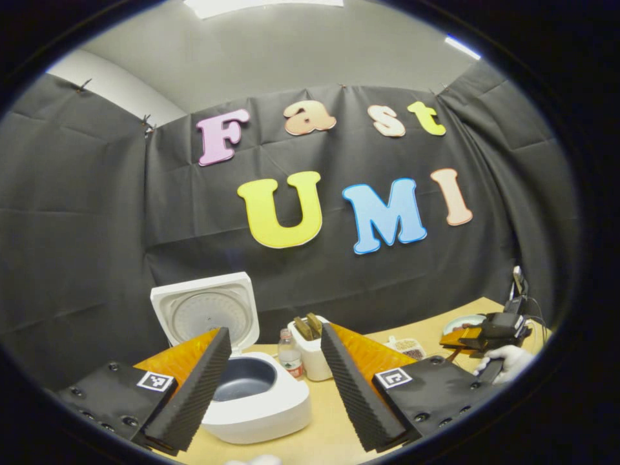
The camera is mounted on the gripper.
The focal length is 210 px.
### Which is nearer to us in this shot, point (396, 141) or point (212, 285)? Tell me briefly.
Between point (396, 141) and point (212, 285), the one closer to the camera is point (212, 285).

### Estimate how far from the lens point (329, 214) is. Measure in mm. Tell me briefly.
The camera is separated from point (329, 214) by 847 mm.

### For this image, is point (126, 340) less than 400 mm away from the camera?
No

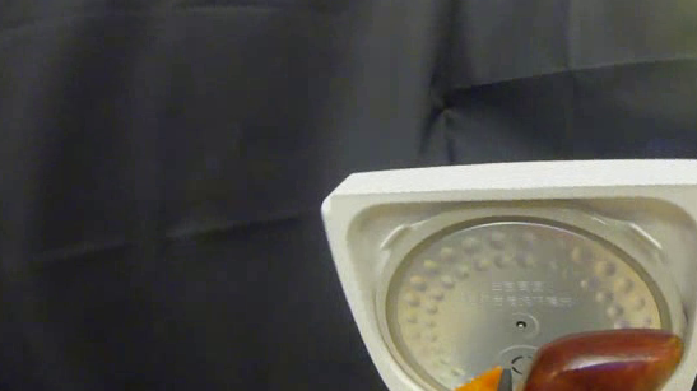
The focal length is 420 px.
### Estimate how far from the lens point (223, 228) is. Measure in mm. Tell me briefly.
The camera is separated from point (223, 228) by 747 mm.

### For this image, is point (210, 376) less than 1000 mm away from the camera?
Yes

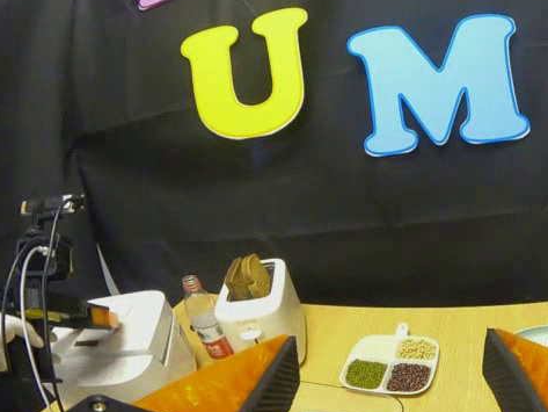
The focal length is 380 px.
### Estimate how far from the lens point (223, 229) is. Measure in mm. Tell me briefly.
The camera is separated from point (223, 229) by 968 mm.

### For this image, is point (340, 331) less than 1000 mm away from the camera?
Yes

